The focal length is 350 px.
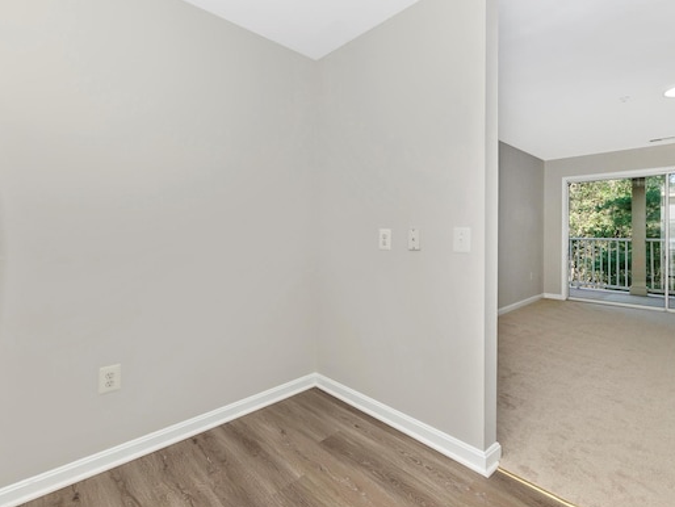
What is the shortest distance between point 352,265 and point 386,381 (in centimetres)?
71

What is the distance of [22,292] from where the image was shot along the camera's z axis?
1375 millimetres

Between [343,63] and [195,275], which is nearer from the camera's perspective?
[195,275]

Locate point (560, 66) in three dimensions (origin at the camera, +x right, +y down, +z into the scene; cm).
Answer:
(169, -143, 256)

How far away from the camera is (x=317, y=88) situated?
235 cm

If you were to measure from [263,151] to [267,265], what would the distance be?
71cm

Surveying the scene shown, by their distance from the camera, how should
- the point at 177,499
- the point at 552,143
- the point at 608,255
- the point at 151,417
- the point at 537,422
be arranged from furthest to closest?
the point at 608,255 > the point at 552,143 > the point at 537,422 > the point at 151,417 > the point at 177,499

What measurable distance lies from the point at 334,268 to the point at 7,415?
169 centimetres

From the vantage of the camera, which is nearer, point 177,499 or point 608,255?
point 177,499

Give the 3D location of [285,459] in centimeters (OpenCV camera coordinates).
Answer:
(-25, 97, 172)

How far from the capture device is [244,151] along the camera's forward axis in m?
2.00

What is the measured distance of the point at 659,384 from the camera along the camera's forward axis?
261 centimetres

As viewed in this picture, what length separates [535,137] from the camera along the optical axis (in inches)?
174

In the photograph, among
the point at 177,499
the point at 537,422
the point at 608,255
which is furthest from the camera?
the point at 608,255

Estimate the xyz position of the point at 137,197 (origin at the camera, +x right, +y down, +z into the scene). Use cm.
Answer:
(-97, -28, 163)

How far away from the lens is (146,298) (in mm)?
1696

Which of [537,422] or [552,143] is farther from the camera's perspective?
[552,143]

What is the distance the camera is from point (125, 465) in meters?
1.66

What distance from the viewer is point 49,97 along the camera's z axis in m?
1.38

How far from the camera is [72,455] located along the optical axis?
1.55 meters

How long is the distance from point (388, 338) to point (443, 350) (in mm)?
356

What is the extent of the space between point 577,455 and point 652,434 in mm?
576

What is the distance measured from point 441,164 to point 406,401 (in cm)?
129
